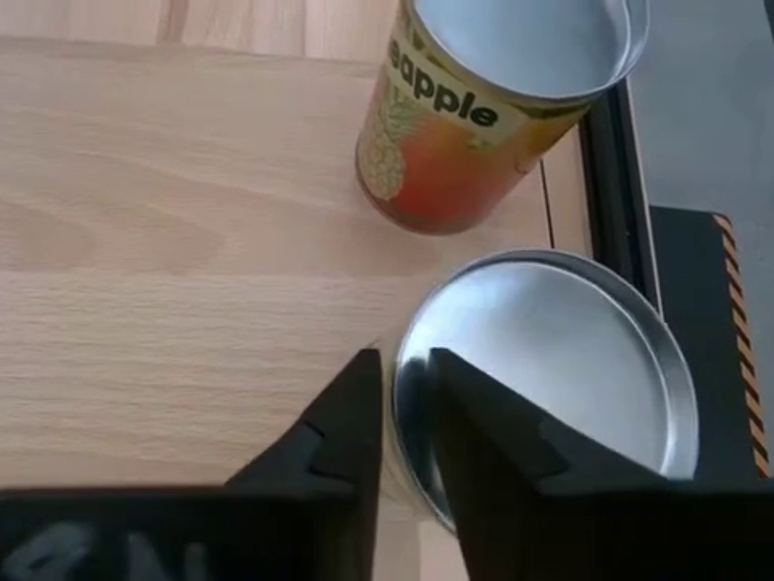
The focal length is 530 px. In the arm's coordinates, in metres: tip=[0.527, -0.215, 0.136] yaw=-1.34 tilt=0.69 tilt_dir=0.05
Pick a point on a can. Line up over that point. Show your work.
Can: pixel (499, 65)
Going straight down, the gripper lands at: (409, 378)
Error right in the picture ≈ 0.026 m
Error up in the picture ≈ 0.080 m
Picture right, in the arm's axes = (cos(yaw), sin(yaw)) = (cos(-1.34), sin(-1.34)) = (0.229, -0.973)
Picture up, in the arm's axes = (-sin(yaw), cos(yaw)) = (0.973, 0.229)
Move = error right × picture right + error up × picture up = 0.026 × (0.229, -0.973) + 0.080 × (0.973, 0.229) = (0.084, -0.007) m
Target = tip + move = (0.527, -0.215) + (0.084, -0.007) = (0.611, -0.222) m
Distance to move = √(0.084² + (-0.007)²) = 0.084 m
Lined up already (within 0.02 m)? 0.084 ≥ 0.02, so no
